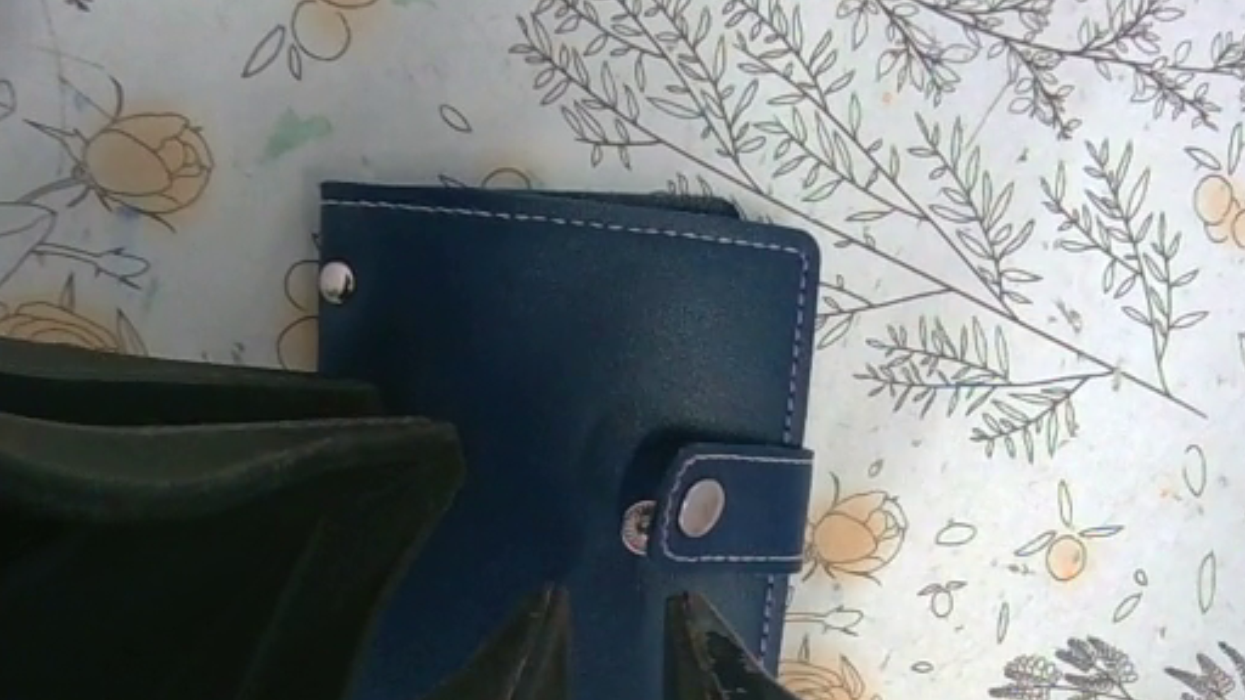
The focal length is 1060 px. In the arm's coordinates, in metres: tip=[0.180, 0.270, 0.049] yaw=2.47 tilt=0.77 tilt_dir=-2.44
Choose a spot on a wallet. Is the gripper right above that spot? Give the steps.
Wallet: pixel (577, 326)
Going straight down, the gripper lands at: (586, 575)
Gap right in the picture ≈ -0.002 m
Gap up in the picture ≈ 0.041 m
Picture right, in the arm's axes = (cos(yaw), sin(yaw)) = (cos(2.47), sin(2.47)) = (-0.783, 0.622)
Picture up, in the arm's axes = (-sin(yaw), cos(yaw)) = (-0.622, -0.783)
Move = gap right * picture right + gap up * picture up = -0.002 * (-0.783, 0.622) + 0.041 * (-0.622, -0.783) = (-0.024, -0.033) m
New position = tip + move = (0.180, 0.270) + (-0.024, -0.033) = (0.156, 0.237) m
Distance to move = sqrt((-0.024)^2 + (-0.033)^2) = 0.041 m
Lined up (within 0.02 m)? 0.041 >= 0.02, so no
